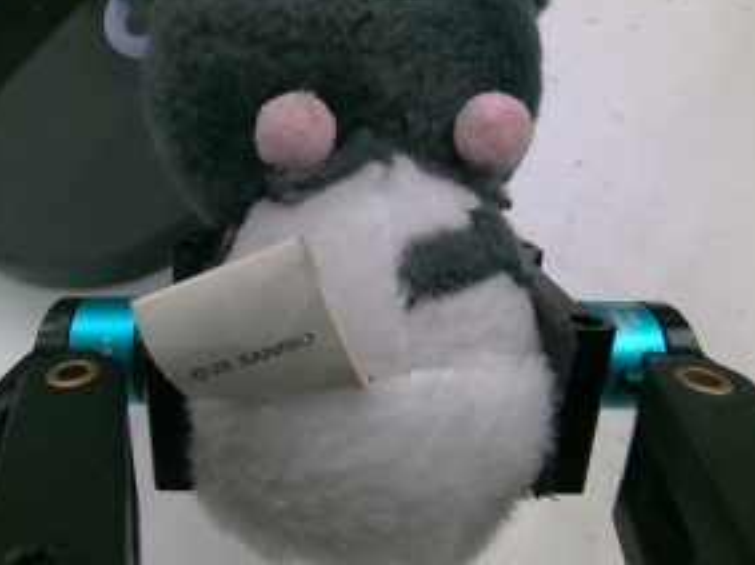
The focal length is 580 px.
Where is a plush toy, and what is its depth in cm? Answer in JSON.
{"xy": [342, 62], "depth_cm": 6.7}
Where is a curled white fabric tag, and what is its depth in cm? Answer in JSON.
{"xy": [244, 342], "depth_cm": 5.4}
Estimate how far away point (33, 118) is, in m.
0.267
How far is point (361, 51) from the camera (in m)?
0.067
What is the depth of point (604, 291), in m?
0.228
